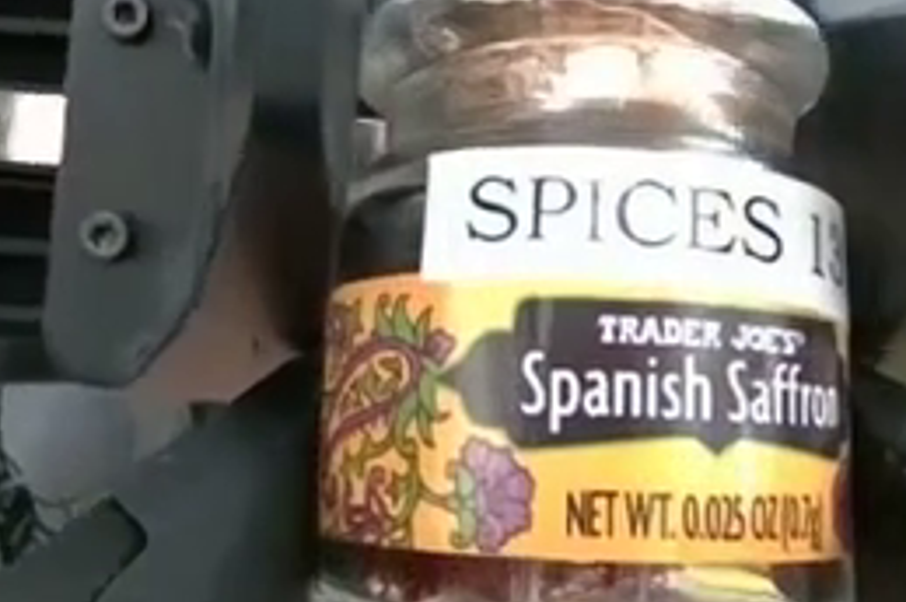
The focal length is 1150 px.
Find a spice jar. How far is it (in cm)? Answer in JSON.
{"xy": [589, 309], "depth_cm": 7.6}
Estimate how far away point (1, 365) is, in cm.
14.4
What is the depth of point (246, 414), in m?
0.090
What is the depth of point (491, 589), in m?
0.074
